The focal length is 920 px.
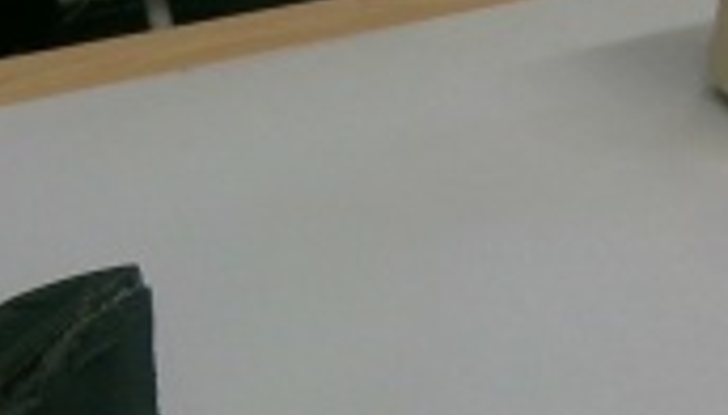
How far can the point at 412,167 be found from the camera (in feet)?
1.14

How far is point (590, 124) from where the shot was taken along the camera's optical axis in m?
0.37

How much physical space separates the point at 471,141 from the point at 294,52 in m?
0.12

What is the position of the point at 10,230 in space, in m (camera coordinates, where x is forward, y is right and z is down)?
(0.331, -0.117, 0.009)

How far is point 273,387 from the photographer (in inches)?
10.11

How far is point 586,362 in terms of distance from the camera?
9.99 inches

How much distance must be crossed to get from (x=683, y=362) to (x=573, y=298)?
4.1 cm

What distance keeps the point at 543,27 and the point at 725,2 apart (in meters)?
0.11

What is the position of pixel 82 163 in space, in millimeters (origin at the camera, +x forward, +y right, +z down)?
(366, -103, -16)

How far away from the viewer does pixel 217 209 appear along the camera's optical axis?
13.08 inches

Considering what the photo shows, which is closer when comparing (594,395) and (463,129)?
(594,395)

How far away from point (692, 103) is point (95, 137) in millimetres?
241

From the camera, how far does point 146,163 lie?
0.36 meters

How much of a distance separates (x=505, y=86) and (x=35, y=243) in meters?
0.20

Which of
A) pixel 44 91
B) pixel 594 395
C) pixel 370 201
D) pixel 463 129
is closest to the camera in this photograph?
pixel 594 395

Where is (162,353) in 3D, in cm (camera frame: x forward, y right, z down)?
(27.3, -5.6, 4.2)

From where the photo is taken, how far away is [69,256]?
31.6 cm

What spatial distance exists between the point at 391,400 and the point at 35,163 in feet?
0.62

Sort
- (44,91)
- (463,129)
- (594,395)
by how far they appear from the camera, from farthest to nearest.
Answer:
(44,91) > (463,129) > (594,395)

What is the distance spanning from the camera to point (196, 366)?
0.27 metres

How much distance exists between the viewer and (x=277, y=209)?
330 millimetres

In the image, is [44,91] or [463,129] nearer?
[463,129]
